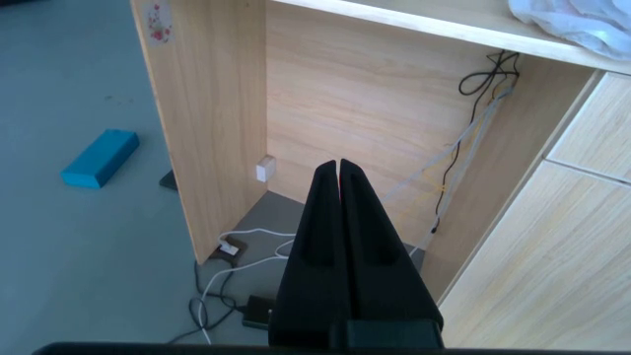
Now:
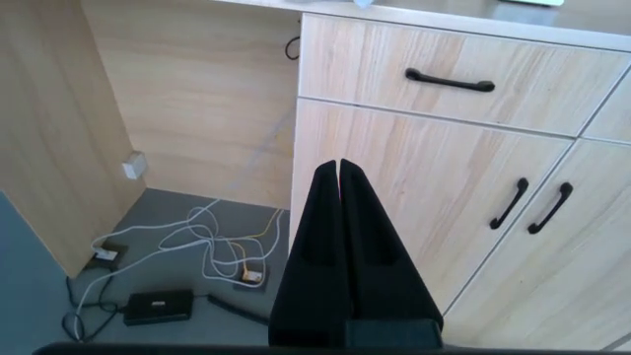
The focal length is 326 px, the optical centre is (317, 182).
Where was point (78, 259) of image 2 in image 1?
[207, 248]
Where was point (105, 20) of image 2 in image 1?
[283, 33]
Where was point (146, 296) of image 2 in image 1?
[262, 301]
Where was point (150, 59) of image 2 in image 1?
[313, 74]
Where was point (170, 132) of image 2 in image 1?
[307, 143]
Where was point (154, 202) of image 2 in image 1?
[272, 206]
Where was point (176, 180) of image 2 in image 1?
[297, 189]
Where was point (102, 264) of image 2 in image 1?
[224, 257]
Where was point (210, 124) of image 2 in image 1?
[350, 143]
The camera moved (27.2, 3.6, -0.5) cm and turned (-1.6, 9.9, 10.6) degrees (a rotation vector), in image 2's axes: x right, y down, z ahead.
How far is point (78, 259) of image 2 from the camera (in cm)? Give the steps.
Match in image 1: (207, 248)
Lens distortion: small
With the camera's turn undone = (207, 248) rotated by (1.6, -9.9, -10.6) degrees = (156, 269)
Shift in x = 156 - 78 = 78 px
Pixels from centre = 156 - 317 = -161 px
Depth = (focal length × move right - pixels from centre × move ahead) / shift = (326 × 27.2 - (-161) × (-0.5)) / 78 = (8867.2 - 80.5) / 78 = 8786.7 / 78 = 112.7 cm
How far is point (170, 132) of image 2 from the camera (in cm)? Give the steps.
Match in image 1: (307, 143)
Lens distortion: small
With the camera's turn undone = (307, 143) rotated by (1.6, -9.9, -10.6) degrees = (242, 141)
Shift in x = 242 - 170 = 72 px
Pixels from centre = 242 - 317 = -75 px
Depth = (focal length × move right - pixels from centre × move ahead) / shift = (326 × 27.2 - (-75) × (-0.5)) / 72 = (8867.2 - 37.5) / 72 = 8829.7 / 72 = 122.6 cm
